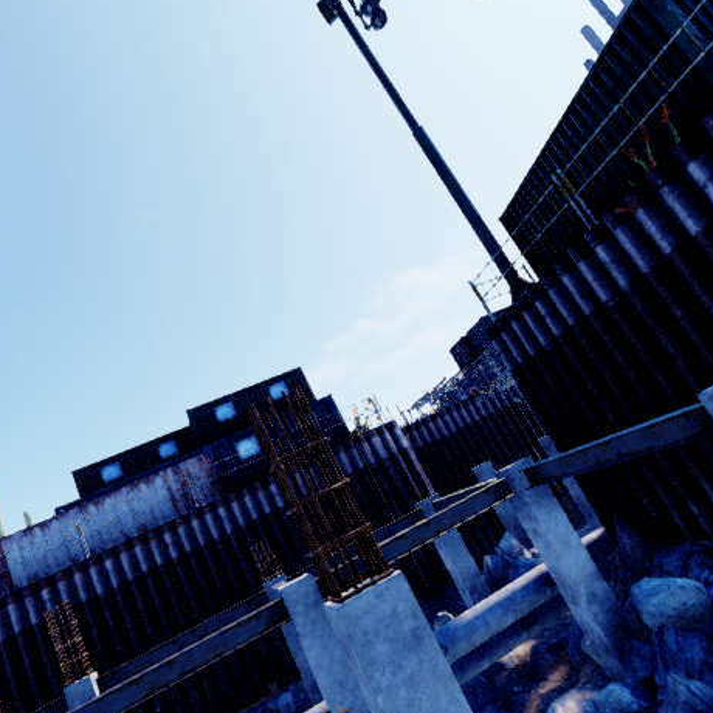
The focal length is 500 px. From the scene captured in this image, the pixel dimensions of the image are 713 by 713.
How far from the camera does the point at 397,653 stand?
3616 mm

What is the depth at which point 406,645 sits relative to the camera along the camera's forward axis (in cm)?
365

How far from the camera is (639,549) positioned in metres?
10.5

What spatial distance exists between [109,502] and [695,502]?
61.8ft

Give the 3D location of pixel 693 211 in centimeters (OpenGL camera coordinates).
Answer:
(507, 214, -792)

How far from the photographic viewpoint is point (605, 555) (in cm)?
1183

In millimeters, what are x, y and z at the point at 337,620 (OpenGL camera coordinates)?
(-159, -2104, -3782)

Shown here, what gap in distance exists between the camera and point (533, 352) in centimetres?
1185

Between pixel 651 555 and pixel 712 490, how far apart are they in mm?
2183

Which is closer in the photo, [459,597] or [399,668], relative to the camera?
[399,668]

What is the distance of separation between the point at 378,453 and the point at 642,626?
1150cm

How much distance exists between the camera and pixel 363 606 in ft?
12.1

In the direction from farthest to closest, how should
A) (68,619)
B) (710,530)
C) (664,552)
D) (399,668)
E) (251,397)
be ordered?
(251,397) → (68,619) → (664,552) → (710,530) → (399,668)

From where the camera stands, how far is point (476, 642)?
408 inches

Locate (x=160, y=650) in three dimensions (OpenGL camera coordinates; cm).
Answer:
(-487, -730, -1157)

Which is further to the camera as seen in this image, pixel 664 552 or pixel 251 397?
pixel 251 397

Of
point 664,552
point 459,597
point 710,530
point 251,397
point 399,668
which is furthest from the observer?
point 251,397

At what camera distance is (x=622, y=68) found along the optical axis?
9306 mm

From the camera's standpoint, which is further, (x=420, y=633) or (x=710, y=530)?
(x=710, y=530)

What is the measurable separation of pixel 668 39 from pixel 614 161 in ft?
6.94

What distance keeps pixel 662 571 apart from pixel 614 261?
6.03 meters

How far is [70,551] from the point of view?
17748mm

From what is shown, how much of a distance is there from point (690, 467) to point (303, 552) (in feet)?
41.0
